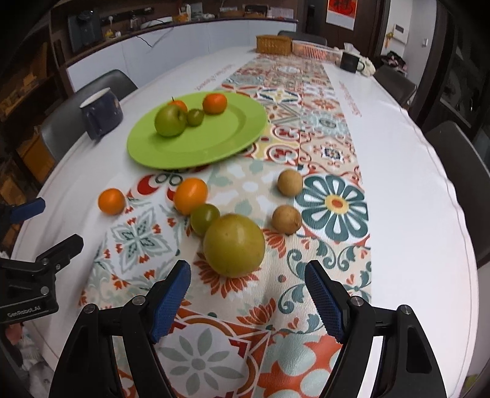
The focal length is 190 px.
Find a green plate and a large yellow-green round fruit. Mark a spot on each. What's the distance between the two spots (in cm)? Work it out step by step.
Green plate: at (223, 134), depth ≈ 25.1 cm
Large yellow-green round fruit: at (233, 245), depth ≈ 12.4 cm
Gap in the image plane ≈ 13.3 cm
Depth gap = 25.1 - 12.4 = 12.7 cm
Total distance = √(gap in the image plane² + depth gap²) = √(13.3² + 12.7²) = 18.4 cm
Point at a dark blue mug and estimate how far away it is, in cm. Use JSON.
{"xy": [101, 109], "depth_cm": 24.4}
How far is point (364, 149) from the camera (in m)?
0.26
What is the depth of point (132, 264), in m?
0.16
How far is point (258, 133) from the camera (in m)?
0.23
